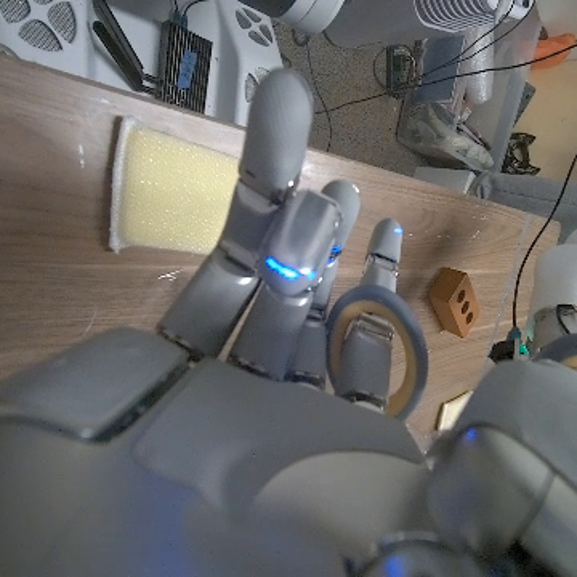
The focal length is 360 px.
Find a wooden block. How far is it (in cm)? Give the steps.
Pixel: (452, 294)
Edges: (442, 268), (465, 335)
Size in pixels = √((465 - 442)² + (335 - 268)²) = 71 px
Real size ≈ 11.1 cm
Depth = focal length · real size / size in pixels = 360 · 11.1 / 71 = 56.3 cm
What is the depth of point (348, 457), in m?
0.06
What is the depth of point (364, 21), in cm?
106.7
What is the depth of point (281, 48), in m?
1.12
